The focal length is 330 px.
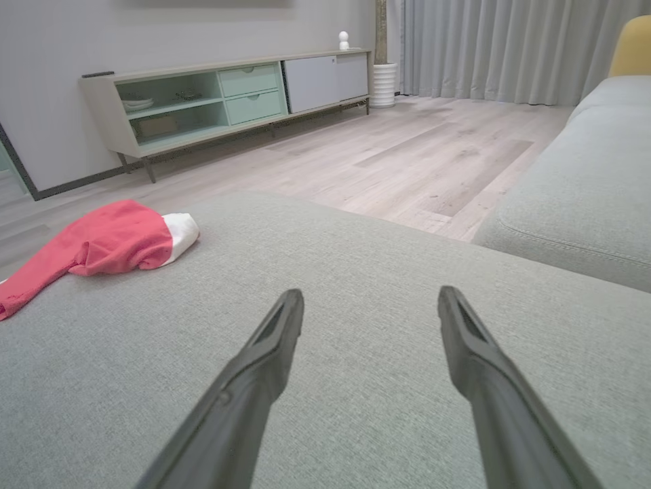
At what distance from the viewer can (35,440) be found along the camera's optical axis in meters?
0.23

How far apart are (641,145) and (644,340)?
653 mm

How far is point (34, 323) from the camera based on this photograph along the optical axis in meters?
0.34

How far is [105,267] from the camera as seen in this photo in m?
0.39

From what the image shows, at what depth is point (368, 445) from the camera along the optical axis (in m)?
0.18

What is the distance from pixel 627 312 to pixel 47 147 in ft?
7.62

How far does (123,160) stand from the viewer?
2047 mm

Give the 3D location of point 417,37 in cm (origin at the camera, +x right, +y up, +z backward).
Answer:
(92.2, 207.2, -340.2)

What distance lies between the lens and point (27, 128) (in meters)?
1.75

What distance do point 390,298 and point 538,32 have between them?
3452 millimetres

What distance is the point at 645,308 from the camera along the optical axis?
0.26m

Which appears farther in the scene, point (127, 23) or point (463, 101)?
point (463, 101)

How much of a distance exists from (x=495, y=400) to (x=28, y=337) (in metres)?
0.41

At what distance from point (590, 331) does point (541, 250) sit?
0.804 feet

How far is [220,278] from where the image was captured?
1.176ft

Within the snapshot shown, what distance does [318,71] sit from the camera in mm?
2410

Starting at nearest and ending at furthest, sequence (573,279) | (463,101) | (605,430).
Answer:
(605,430), (573,279), (463,101)

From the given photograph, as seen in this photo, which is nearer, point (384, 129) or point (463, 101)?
point (384, 129)

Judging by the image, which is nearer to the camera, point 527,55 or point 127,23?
point 127,23

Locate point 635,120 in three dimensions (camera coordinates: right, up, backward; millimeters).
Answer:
(831, 340, -816)

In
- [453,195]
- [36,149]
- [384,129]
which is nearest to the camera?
[453,195]

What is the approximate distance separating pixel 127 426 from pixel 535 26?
364.2cm

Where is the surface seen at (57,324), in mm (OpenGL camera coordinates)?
(-252, -76, -335)
